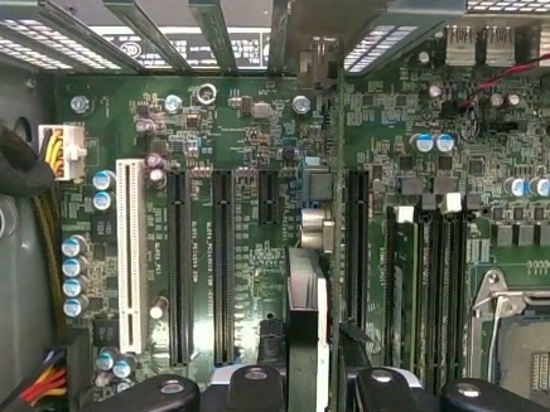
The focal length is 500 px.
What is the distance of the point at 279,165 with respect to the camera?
0.739ft

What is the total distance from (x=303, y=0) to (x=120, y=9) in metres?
0.045

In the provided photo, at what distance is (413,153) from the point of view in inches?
8.90

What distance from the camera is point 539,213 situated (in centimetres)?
23.0

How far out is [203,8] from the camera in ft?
0.389

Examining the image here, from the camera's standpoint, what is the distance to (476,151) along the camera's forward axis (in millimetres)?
227

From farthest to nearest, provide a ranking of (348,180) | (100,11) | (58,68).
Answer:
(348,180) → (58,68) → (100,11)

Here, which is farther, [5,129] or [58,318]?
[58,318]

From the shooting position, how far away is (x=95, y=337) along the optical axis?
0.227 m

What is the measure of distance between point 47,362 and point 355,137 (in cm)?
16.1

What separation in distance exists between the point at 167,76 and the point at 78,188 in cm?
6.4

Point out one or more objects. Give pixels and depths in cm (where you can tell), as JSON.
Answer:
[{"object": "motherboard", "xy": [199, 115], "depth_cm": 22.2}, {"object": "gpu", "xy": [308, 378]}, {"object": "CPU socket", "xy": [545, 347], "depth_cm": 23.6}]

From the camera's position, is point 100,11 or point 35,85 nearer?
point 100,11

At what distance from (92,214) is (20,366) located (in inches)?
2.64

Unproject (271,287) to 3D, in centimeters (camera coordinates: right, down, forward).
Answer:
(-0.1, 3.7, 23.0)

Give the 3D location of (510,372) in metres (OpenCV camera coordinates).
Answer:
(0.112, 0.080, 0.237)

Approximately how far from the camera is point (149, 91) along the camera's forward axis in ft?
0.722

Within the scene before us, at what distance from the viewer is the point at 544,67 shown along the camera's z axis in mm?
199
